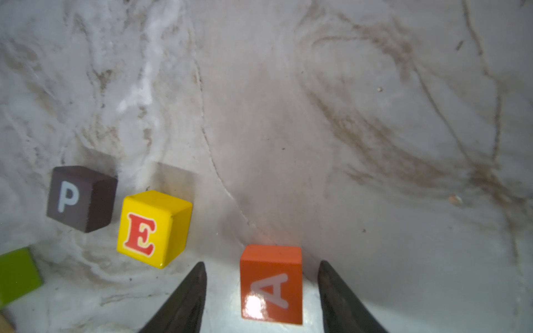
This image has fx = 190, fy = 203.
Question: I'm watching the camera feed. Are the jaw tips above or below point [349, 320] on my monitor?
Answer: Above

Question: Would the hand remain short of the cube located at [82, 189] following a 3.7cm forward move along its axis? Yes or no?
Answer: No

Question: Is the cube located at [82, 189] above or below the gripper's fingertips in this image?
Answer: Above

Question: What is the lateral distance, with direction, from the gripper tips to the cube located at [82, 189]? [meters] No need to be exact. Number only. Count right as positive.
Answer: -0.10

